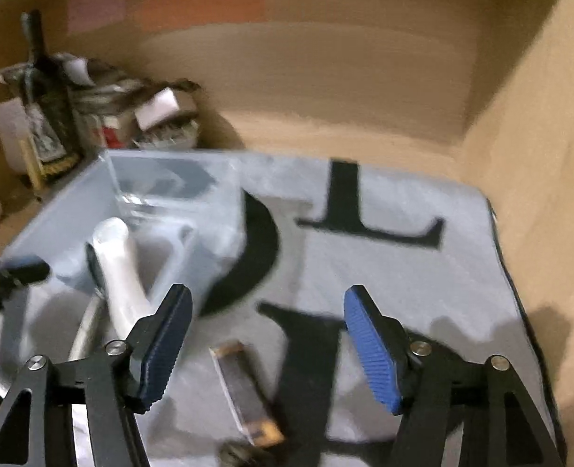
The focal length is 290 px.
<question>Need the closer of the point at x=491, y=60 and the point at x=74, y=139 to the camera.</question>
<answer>The point at x=491, y=60.</answer>
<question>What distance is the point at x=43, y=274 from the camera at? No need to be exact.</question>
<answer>About 179 mm.</answer>
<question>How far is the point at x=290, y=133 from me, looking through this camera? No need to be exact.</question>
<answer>About 442 mm.</answer>
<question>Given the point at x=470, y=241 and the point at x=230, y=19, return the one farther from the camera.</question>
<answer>The point at x=230, y=19.</answer>
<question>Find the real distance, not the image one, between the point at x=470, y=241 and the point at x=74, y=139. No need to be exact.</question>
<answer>About 539 mm.</answer>
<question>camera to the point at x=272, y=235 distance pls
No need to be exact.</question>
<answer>About 297 mm.</answer>
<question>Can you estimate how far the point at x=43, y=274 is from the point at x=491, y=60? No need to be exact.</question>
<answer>About 558 mm.</answer>
